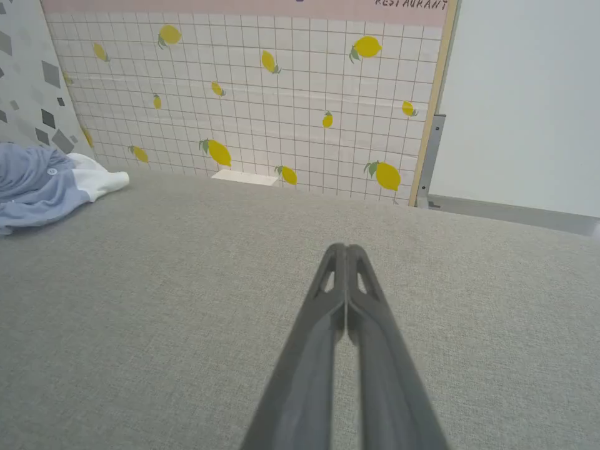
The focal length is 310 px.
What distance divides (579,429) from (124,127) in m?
1.384

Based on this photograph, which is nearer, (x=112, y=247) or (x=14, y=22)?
(x=112, y=247)

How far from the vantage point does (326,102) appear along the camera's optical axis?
2.945 ft

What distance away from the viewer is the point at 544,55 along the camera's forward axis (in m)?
0.792

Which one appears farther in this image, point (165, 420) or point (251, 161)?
point (251, 161)

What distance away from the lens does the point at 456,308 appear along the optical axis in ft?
0.954

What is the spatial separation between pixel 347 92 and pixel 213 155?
1.729 ft

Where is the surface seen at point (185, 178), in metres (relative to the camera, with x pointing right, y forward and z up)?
(-0.193, 0.551, 0.080)

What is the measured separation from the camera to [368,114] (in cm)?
87.7

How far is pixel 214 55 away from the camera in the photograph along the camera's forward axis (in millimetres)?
932

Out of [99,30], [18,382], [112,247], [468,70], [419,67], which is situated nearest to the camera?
[18,382]

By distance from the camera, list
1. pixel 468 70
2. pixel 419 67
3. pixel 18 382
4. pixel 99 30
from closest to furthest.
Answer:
pixel 18 382 < pixel 419 67 < pixel 468 70 < pixel 99 30

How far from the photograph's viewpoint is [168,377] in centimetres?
24.9

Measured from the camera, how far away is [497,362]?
243 millimetres

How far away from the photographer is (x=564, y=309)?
292mm

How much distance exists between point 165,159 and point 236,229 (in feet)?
3.034

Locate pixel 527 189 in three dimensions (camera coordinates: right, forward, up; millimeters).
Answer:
(802, 994, 125)

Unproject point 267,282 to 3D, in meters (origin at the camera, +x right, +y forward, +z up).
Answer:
(-0.033, 0.324, -0.060)

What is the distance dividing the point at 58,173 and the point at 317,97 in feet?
2.169

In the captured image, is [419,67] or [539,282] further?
[419,67]

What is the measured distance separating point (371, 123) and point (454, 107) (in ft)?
0.994

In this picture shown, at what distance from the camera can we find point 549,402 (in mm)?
217

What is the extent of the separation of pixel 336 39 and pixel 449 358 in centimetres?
82.4
